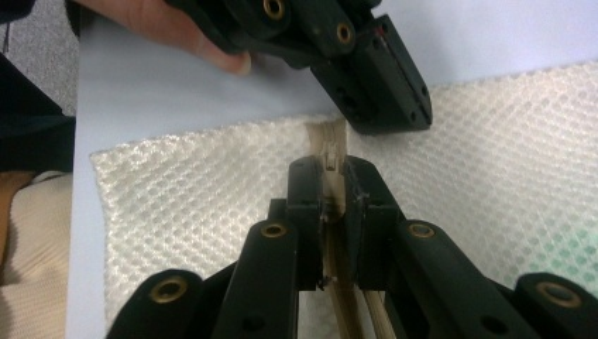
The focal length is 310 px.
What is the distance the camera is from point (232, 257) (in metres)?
0.110

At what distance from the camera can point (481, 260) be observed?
107mm

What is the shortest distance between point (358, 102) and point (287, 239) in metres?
0.051

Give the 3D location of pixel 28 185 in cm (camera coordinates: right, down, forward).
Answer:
(-18.7, 1.2, 21.1)

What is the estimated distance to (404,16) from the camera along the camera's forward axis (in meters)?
0.141

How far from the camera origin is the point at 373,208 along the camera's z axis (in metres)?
0.069

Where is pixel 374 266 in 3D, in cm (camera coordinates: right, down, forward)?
(1.8, 2.4, 7.5)

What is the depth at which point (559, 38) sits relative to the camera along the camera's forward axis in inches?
5.26

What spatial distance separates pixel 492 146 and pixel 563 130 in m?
0.027

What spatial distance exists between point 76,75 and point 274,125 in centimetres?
106.0

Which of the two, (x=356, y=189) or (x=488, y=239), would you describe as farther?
(x=488, y=239)

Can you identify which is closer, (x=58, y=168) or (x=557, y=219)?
(x=557, y=219)

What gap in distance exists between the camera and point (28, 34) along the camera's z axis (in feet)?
3.158

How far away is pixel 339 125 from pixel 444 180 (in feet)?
0.148

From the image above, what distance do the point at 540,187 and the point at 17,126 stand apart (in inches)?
15.03

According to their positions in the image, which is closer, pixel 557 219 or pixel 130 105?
pixel 557 219

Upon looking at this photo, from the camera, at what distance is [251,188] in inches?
4.58

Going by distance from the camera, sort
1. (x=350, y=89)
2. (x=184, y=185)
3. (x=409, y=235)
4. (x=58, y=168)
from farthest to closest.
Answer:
(x=58, y=168), (x=184, y=185), (x=350, y=89), (x=409, y=235)

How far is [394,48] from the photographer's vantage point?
0.093 m

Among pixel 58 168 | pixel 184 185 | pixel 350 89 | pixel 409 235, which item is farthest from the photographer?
pixel 58 168

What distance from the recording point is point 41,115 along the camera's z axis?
0.320 m

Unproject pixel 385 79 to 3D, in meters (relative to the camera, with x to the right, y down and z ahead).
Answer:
(0.026, -0.026, 0.090)
